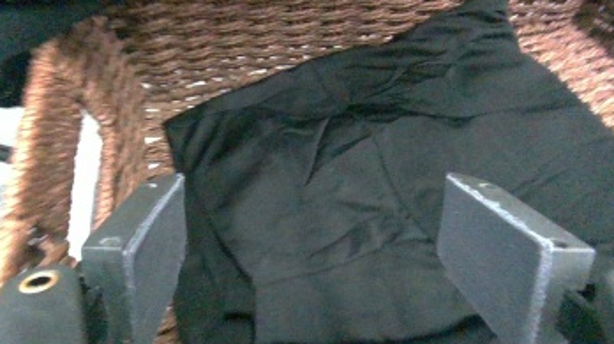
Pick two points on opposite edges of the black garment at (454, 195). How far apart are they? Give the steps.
Actual size ≈ 27.3 cm
Edge pixels: (177, 300), (611, 136)
Size in the image = sqrt((611 - 177)^2 + (300 - 136)^2) = 464 px
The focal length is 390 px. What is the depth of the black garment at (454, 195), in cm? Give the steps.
Depth = focal length * actual size / size in the image = 390 * 27.3 / 464 = 22.9 cm
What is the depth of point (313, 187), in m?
0.23
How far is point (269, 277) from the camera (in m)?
0.20
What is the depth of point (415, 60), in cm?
28.5
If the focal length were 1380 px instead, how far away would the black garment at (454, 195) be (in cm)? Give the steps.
Depth = focal length * actual size / size in the image = 1380 * 27.3 / 464 = 81.2 cm
